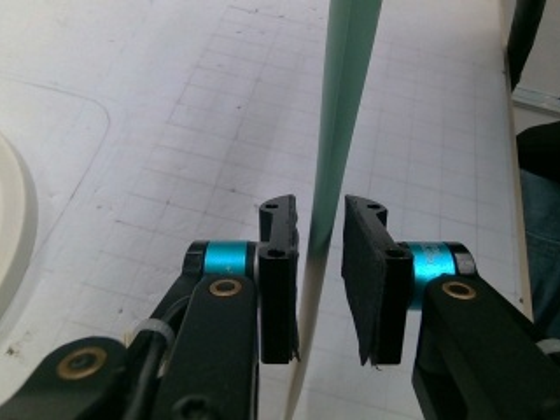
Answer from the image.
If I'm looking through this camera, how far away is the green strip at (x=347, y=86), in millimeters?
72

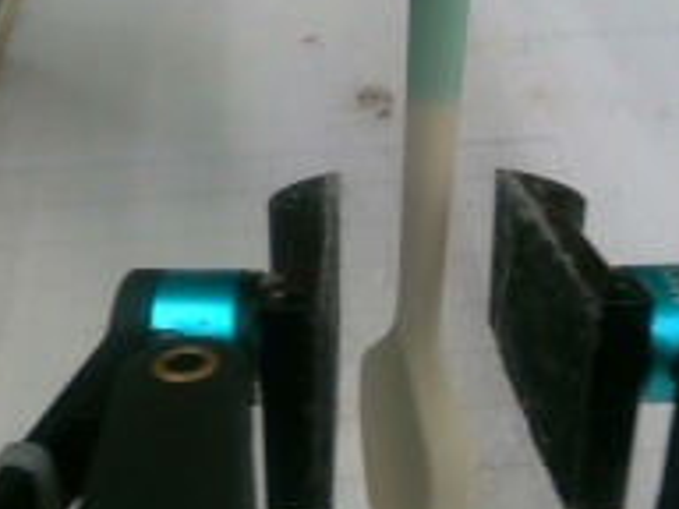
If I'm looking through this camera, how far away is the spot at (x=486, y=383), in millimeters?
248

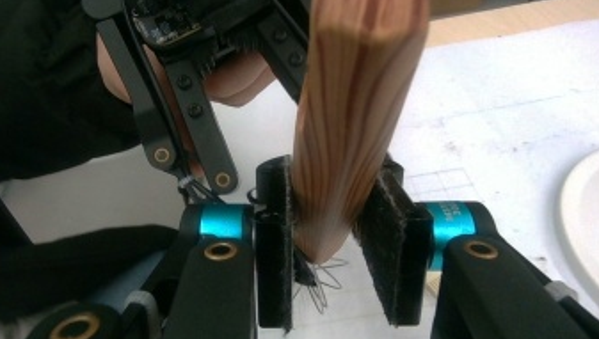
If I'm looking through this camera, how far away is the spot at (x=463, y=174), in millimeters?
345

